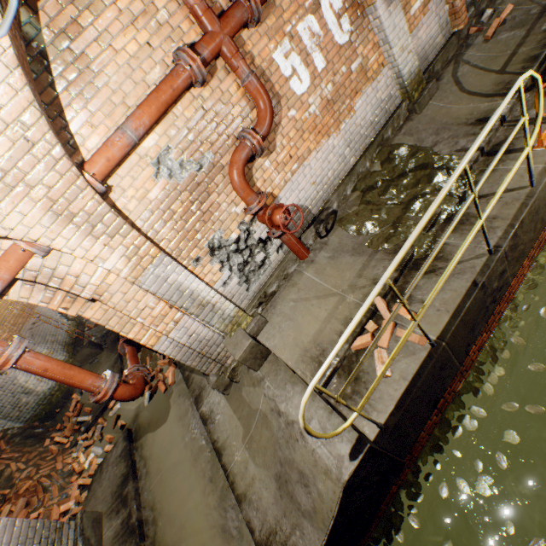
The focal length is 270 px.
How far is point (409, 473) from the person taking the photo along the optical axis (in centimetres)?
337

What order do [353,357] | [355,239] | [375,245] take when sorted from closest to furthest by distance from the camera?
[353,357] → [375,245] → [355,239]

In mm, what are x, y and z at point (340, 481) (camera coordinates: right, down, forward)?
(617, 1897, 2482)

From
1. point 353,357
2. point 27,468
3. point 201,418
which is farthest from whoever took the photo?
point 27,468

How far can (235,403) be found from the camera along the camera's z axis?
4.18m

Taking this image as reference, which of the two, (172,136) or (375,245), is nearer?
(172,136)

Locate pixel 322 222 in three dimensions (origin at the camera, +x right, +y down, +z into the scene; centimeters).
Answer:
(80, -83, 445)

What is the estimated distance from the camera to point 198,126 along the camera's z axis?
324 centimetres

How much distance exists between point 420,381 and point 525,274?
2.47 meters

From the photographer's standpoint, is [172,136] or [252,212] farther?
[252,212]

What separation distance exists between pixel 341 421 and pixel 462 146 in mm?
4220

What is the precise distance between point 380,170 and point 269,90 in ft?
7.23

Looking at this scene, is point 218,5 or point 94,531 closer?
point 218,5

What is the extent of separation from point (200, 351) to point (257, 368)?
836mm

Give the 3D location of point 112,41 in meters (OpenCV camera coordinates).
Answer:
(-1.57, -2.26, 2.66)

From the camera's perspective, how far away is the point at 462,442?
4.20 metres

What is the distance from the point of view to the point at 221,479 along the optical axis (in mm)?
3824

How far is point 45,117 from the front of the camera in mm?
2242

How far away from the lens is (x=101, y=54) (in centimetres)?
264

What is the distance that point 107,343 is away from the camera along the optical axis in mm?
9633

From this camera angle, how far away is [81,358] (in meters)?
9.03

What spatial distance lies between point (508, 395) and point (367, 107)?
5.57 m

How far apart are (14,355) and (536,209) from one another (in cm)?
587
